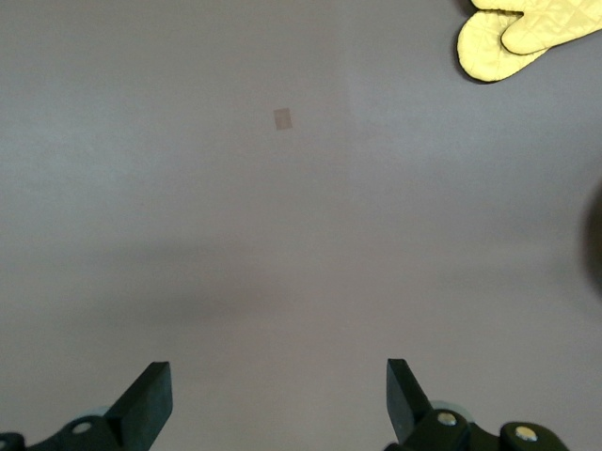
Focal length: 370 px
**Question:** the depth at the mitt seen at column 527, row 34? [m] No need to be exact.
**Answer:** roughly 0.51 m

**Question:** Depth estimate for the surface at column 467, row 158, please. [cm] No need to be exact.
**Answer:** roughly 55 cm

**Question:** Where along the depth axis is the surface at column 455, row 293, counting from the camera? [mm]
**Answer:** roughly 579 mm

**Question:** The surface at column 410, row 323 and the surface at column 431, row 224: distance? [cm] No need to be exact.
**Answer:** roughly 16 cm

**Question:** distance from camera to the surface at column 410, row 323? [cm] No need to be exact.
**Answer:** roughly 59 cm

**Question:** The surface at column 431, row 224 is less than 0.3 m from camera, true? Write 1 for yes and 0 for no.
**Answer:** 0

